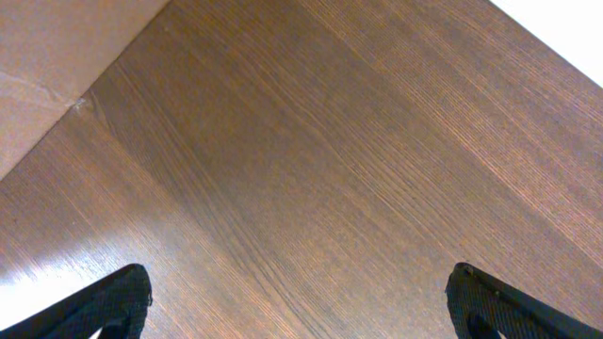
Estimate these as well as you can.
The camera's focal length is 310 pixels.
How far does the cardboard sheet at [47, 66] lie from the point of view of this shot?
about 33.7 cm
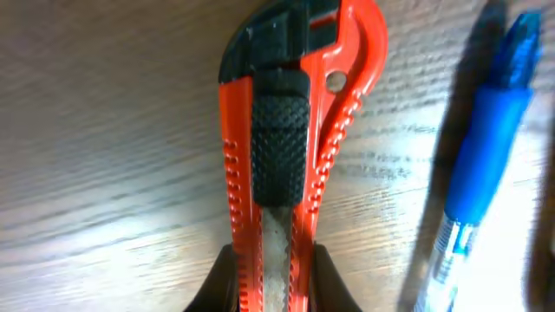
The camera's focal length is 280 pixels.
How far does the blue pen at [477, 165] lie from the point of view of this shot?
about 7.7 cm
